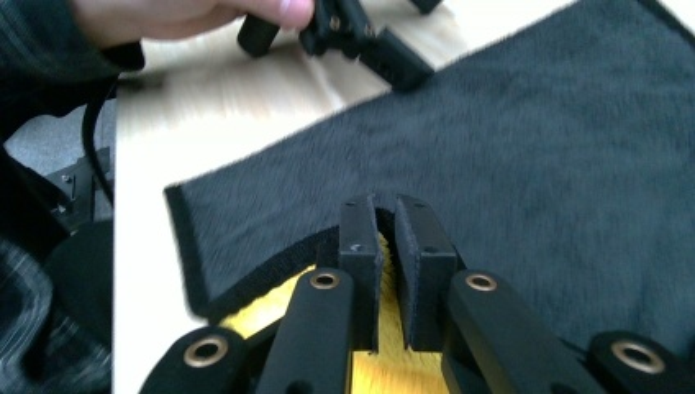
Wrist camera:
How far does the camera sit from the spot at [500, 130]? Roughly is fine.
19 cm
distance camera the spot at [563, 51]
Roughly is fine.
21 cm
What distance separates the spot at [431, 130] from the camera? Roughly is fine.
20 cm
